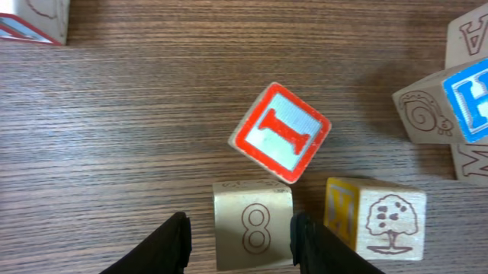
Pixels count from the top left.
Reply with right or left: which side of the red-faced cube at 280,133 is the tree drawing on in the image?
right
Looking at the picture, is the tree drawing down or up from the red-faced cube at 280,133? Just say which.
down
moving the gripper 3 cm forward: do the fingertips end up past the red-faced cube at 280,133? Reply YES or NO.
YES
